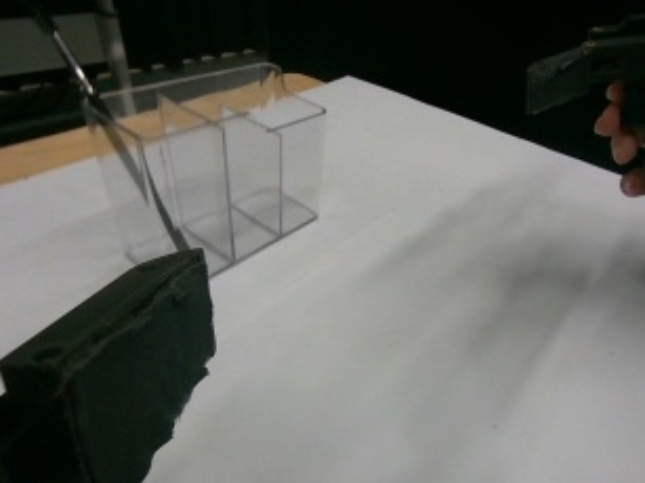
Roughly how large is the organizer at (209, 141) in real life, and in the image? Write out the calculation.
Physical size ≈ 13.2 cm
Edge pixels: (110, 195), (323, 146)
Size in pixels = √((323 - 110)² + (195 - 146)²) = 219 px
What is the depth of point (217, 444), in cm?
20.7
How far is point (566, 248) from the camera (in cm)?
37.4
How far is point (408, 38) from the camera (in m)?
1.20
